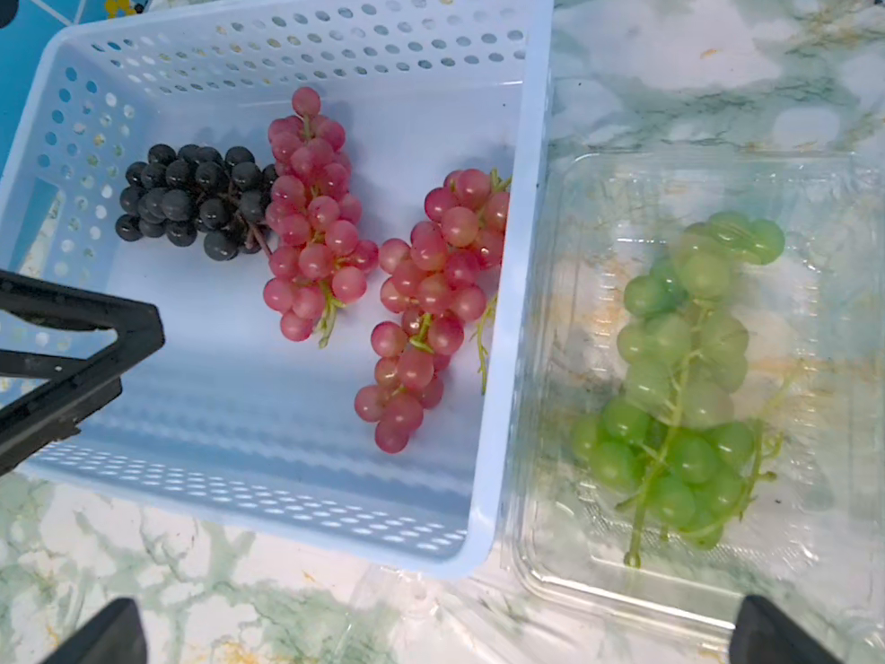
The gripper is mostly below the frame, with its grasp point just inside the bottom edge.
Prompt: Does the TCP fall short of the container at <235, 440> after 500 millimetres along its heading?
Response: no

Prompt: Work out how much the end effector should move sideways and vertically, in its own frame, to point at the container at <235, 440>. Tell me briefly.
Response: Move 111 millimetres to the left and 145 millimetres down.

